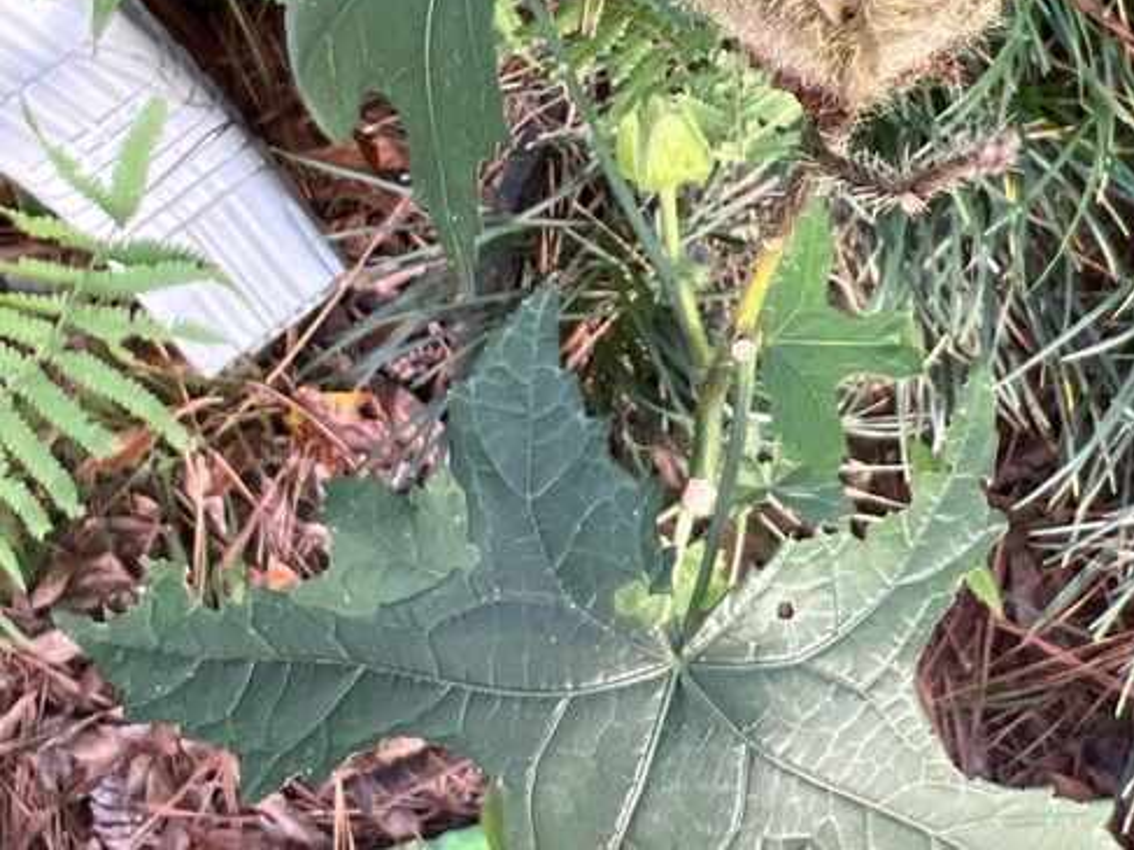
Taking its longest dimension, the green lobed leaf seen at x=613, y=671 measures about 0.157 m.
